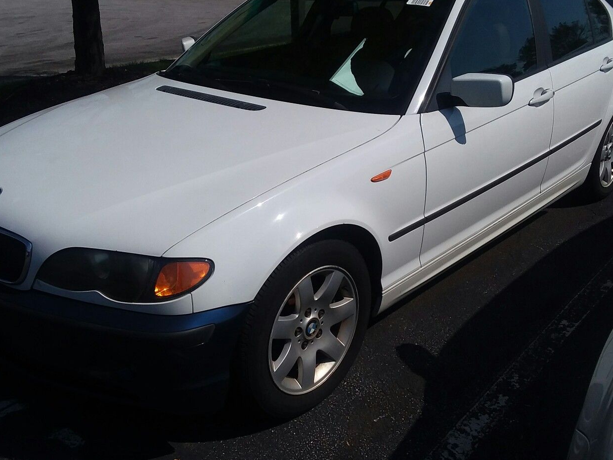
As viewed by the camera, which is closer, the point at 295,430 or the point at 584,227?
the point at 295,430

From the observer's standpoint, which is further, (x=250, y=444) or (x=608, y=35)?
(x=608, y=35)

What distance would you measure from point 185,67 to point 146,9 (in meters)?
18.8

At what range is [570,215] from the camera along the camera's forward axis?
5359mm

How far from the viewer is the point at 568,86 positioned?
4.45 meters

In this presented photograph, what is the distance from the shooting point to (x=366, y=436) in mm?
3070

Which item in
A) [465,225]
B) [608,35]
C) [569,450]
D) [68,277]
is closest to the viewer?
[569,450]

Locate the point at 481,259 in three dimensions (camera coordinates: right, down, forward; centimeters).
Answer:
(107, 18, 467)

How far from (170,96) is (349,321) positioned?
149cm

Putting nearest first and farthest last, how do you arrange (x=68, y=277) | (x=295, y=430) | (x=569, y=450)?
(x=569, y=450) < (x=68, y=277) < (x=295, y=430)

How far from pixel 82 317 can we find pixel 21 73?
8881 mm

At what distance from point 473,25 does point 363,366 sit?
1.81 meters

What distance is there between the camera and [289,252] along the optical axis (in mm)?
2788

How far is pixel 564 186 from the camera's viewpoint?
484 centimetres

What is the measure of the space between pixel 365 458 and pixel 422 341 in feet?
3.08

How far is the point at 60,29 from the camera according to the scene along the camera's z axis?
1684 centimetres

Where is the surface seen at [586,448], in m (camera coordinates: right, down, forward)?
(0.70, 0.54, 1.92)

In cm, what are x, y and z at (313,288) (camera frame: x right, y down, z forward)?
(3, 23, 304)

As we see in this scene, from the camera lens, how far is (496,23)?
13.3 ft

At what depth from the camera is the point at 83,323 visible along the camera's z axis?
2595 millimetres

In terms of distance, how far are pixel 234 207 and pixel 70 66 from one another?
9.20 meters

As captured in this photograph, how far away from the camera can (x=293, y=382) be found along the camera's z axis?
3075mm

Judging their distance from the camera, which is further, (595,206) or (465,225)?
(595,206)
